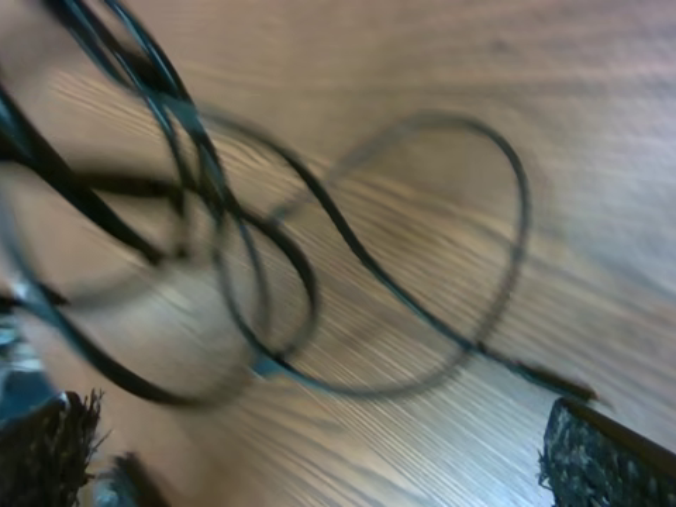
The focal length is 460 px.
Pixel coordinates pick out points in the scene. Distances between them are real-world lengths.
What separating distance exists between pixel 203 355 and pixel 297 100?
0.766ft

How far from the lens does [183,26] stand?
0.42 meters

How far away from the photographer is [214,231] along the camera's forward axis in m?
0.39

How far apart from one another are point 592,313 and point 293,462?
230mm

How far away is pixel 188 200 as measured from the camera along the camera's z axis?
1.377 ft

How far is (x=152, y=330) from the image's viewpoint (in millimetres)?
459

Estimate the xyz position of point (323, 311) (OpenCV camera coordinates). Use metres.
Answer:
(-0.010, 0.040, 0.316)

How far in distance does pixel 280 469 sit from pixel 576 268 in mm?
254

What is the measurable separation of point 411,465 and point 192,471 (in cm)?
24.0

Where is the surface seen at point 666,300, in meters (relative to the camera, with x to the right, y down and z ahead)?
(0.139, 0.020, 0.196)

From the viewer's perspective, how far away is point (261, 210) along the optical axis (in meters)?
0.36

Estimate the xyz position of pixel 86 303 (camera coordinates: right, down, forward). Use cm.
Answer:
(-31.5, 6.3, 56.0)

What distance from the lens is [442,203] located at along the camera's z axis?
0.26 meters

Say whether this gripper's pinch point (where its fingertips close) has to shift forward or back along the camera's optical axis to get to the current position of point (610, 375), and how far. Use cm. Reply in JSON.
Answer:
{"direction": "forward", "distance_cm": 11.4}

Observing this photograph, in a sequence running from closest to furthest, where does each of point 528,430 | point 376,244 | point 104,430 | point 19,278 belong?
point 528,430 → point 376,244 → point 104,430 → point 19,278

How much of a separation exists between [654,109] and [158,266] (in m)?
0.41

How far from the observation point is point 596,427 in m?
0.08

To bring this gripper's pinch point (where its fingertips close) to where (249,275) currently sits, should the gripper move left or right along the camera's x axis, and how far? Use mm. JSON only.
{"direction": "left", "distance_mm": 68}

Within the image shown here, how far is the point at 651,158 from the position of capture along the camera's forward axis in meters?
0.20

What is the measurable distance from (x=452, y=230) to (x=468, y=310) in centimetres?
4.5

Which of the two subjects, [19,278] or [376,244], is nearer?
[376,244]

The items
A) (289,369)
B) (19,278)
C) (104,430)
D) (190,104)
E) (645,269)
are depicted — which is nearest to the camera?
(645,269)

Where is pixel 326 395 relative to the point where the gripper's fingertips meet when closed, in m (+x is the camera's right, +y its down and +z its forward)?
(-0.006, 0.063, 0.220)

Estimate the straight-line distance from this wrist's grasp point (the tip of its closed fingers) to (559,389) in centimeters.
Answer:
17.1

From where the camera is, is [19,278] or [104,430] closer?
[104,430]

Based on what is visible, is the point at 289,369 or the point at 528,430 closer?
the point at 528,430

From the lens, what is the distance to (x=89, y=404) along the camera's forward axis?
1.832 ft
